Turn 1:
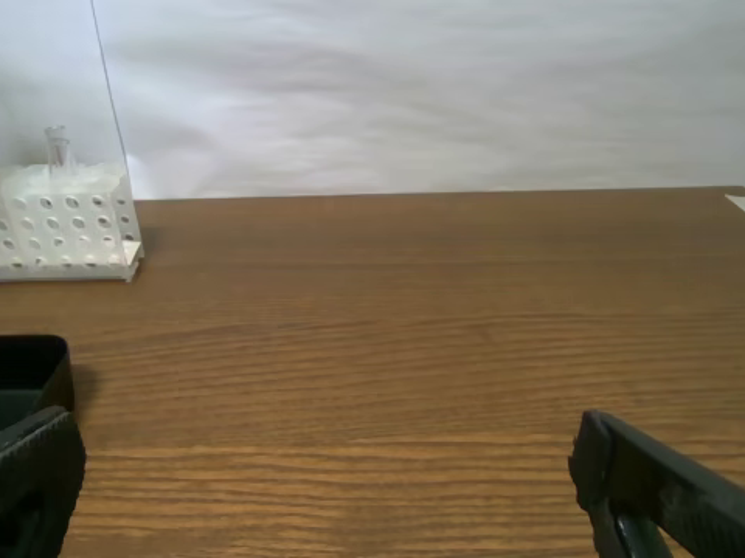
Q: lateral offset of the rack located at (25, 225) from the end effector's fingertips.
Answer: 26.9 centimetres left
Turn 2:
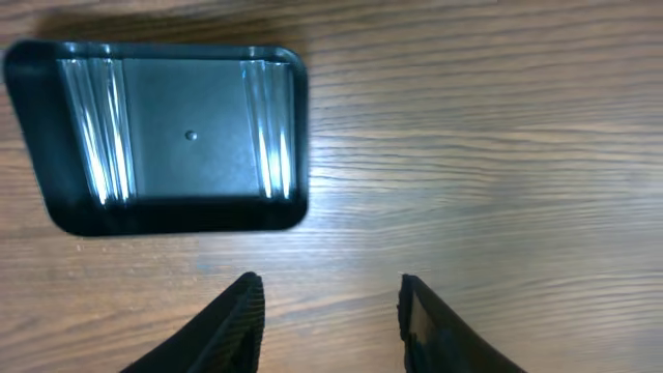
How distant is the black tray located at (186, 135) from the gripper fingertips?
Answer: 21.4 centimetres
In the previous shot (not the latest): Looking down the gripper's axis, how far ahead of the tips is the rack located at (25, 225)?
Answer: 33.7 centimetres
